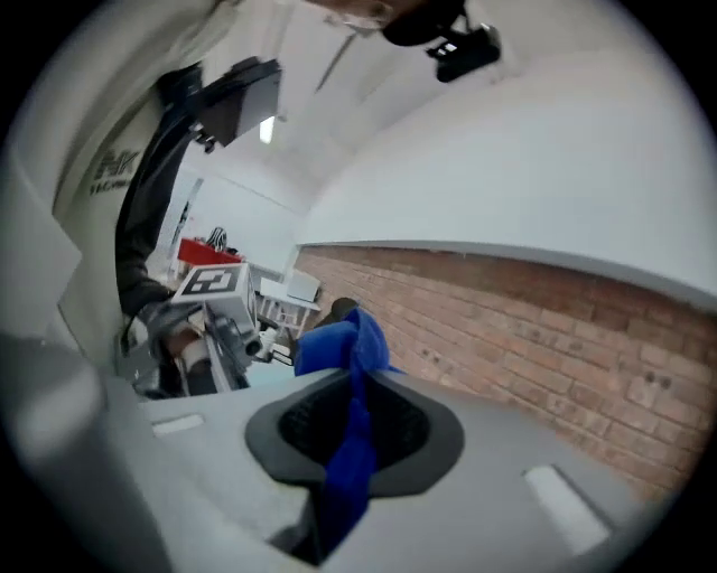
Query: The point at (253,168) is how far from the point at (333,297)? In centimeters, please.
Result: Approx. 372.6 cm
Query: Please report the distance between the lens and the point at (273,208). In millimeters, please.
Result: Approx. 3309 mm
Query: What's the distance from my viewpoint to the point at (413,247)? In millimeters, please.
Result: Approx. 899 mm
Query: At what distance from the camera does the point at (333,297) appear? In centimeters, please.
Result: Approx. 158.8 cm
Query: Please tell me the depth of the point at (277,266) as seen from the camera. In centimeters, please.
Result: Approx. 348.7 cm
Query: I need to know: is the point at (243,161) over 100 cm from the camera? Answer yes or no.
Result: Yes
